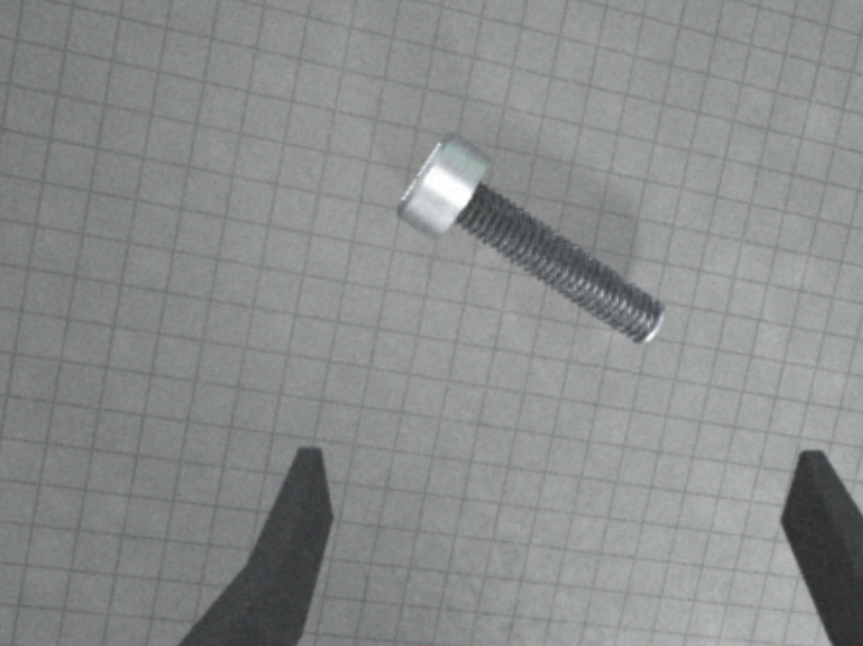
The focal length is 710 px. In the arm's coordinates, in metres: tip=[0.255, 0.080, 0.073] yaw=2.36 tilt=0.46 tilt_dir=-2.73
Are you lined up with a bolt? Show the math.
Bolt: pixel (522, 237)
Where the gripper would land: (484, 363)
Error right in the picture ≈ 0.009 m
Error up in the picture ≈ 0.042 m
Picture right, in the arm's axes = (cos(yaw), sin(yaw)) = (cos(2.36), sin(2.36)) = (-0.710, 0.704)
Picture up, in the arm's axes = (-sin(yaw), cos(yaw)) = (-0.704, -0.710)
Move = error right × picture right + error up × picture up = 0.009 × (-0.710, 0.704) + 0.042 × (-0.704, -0.710) = (-0.036, -0.023) m
Goal = tip + move = (0.255, 0.080) + (-0.036, -0.023) = (0.219, 0.057) m
Length of the move = √((-0.036)² + (-0.023)²) = 0.043 m
Lined up (within 0.02 m)? 0.043 ≥ 0.02, so no
